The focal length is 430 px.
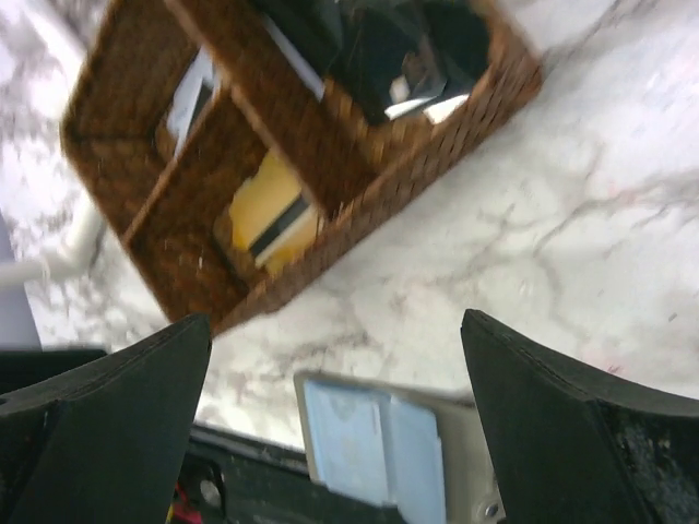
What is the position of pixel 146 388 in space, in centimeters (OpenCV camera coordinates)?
(-4.9, 2.9, 10.1)

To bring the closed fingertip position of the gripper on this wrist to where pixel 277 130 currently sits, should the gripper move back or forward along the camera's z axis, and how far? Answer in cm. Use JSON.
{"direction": "forward", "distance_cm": 7.0}

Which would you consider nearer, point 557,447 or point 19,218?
point 557,447

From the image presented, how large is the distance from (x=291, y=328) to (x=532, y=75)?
0.244 m

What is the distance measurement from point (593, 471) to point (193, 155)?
0.247 meters

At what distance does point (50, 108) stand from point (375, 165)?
0.386 metres

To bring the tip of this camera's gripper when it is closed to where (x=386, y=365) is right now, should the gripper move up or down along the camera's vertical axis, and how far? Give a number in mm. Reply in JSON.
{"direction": "down", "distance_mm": 53}

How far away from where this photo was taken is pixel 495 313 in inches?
10.16

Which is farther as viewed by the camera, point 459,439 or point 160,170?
point 160,170

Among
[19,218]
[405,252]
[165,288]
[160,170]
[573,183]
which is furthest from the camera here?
[19,218]

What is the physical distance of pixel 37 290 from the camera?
1.861 feet

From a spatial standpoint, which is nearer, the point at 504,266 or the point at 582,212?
the point at 582,212

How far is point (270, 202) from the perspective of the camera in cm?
31.5

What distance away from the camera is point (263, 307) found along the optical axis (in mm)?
285

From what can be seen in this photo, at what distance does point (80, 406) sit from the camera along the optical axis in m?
0.077

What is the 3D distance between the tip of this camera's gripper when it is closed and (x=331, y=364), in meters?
0.194

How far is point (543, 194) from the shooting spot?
0.749ft

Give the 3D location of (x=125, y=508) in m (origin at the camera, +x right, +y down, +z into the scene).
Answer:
(-0.049, 0.053, 0.092)

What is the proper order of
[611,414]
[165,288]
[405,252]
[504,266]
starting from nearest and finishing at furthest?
[611,414]
[504,266]
[405,252]
[165,288]

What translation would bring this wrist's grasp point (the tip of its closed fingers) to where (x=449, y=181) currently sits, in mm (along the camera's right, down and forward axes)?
(63, -68, 103)

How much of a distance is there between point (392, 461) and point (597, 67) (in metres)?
0.276

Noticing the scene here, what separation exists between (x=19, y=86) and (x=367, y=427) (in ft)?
1.678

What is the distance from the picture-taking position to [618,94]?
0.659ft

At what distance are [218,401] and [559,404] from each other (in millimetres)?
398

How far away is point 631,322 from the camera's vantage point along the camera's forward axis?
22.2 cm

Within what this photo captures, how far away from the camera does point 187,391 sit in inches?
4.92

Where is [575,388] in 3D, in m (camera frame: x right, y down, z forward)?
(0.041, 0.023, 0.079)
